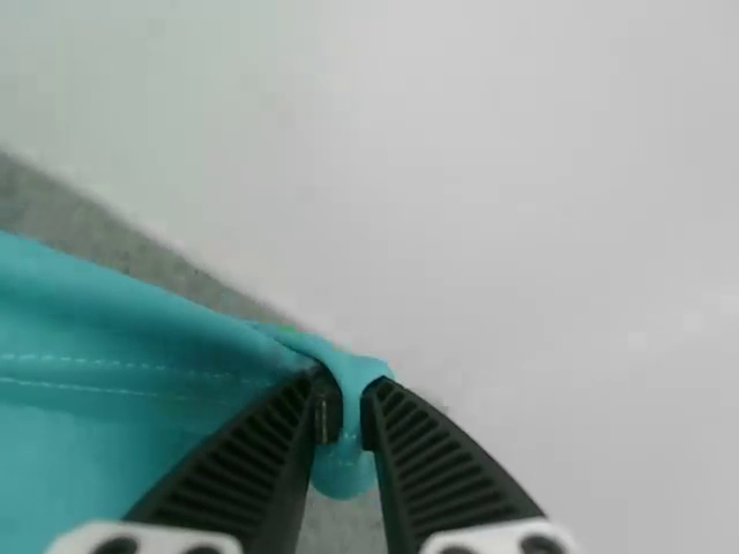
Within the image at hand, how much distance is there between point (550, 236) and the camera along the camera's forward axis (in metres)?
0.360

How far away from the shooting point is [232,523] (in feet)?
0.265

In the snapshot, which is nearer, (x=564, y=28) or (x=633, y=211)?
(x=564, y=28)

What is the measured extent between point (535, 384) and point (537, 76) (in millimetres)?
291

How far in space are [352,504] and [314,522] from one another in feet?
0.138

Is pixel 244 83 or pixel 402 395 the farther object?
pixel 244 83

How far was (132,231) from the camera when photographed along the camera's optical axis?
351 mm

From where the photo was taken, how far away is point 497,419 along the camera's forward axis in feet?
1.669

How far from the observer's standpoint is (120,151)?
1.032 feet

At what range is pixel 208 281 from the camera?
1.256 ft

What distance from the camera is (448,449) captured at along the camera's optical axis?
0.318 ft

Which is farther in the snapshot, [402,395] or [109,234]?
[109,234]

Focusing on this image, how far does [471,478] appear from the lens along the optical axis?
89 millimetres

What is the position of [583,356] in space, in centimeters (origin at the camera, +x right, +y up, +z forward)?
(16.7, -6.5, 43.0)

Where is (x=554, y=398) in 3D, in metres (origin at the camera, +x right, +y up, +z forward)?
(0.158, -0.110, 0.474)

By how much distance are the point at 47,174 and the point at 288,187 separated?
0.145m

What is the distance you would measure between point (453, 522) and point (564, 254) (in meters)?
0.320

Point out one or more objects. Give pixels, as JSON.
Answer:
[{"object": "teal shirt", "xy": [128, 382]}]
